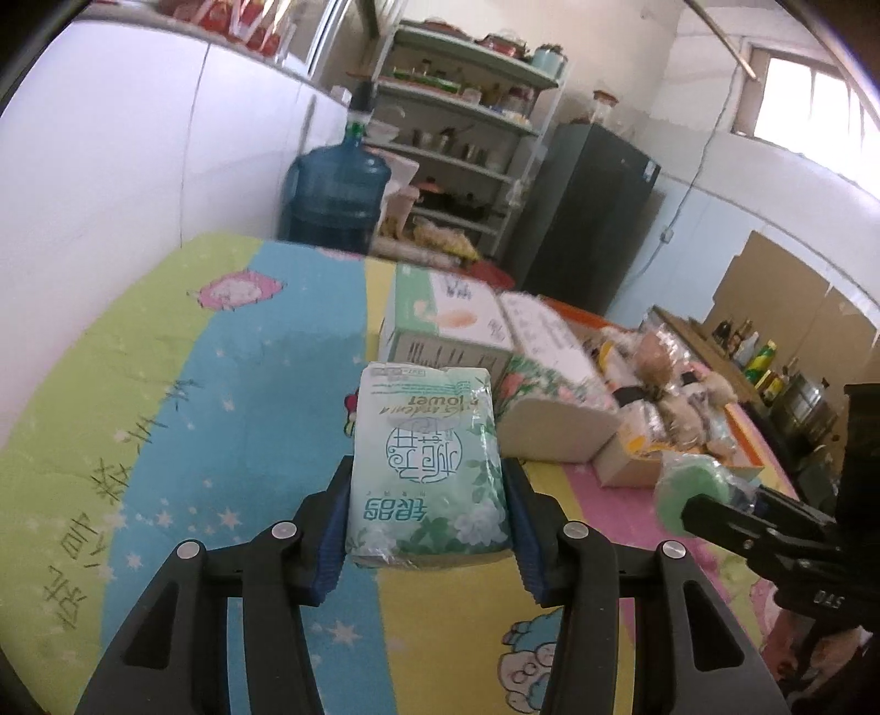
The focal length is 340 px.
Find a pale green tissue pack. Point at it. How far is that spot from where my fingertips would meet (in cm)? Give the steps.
Where the fingertips would meet: pixel (433, 465), depth ≈ 13.1 cm
Pale green tissue pack: pixel (424, 429), depth ≈ 11.1 cm
Forward = object depth - fingertip depth = 11.1 - 13.1 = -2.0 cm
Right of the fingertips ≈ -0.3 cm
Down from the fingertips ≈ -1.7 cm
Distance = √(forward² + right² + down²) = √((-2.0)² + (-0.3)² + (-1.7)²) = 2.6 cm
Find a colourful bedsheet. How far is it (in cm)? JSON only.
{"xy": [220, 385], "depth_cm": 18.1}
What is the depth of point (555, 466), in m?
0.214
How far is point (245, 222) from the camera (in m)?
0.531
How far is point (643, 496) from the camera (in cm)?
21.2
